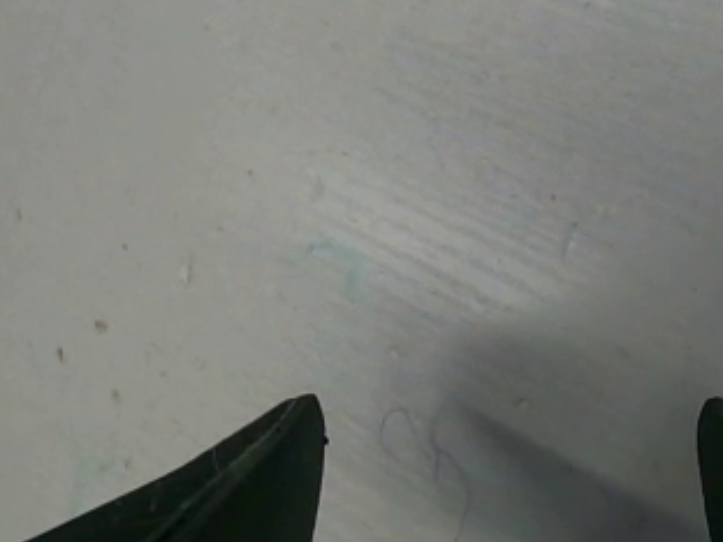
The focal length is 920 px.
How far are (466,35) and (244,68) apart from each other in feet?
0.158

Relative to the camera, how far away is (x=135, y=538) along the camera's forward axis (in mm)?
91

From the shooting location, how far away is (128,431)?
21.6 centimetres

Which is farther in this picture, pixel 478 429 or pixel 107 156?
pixel 107 156

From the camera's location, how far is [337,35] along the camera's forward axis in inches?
6.81

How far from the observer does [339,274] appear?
0.589ft

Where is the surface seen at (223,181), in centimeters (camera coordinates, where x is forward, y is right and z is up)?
(19.1, -2.7, 1.8)

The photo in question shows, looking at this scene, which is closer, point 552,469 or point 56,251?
point 552,469

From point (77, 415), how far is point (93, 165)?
5.9 centimetres

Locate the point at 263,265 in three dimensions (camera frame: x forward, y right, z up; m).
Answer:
(0.189, -0.019, 0.001)

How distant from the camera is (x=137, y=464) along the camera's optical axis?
0.216m

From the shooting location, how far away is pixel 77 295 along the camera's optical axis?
0.218 meters

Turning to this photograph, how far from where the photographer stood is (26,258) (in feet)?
0.739

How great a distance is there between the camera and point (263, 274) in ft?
0.622

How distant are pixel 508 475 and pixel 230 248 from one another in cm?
7.3

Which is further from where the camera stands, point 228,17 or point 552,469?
point 228,17

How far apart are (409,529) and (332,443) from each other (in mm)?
23
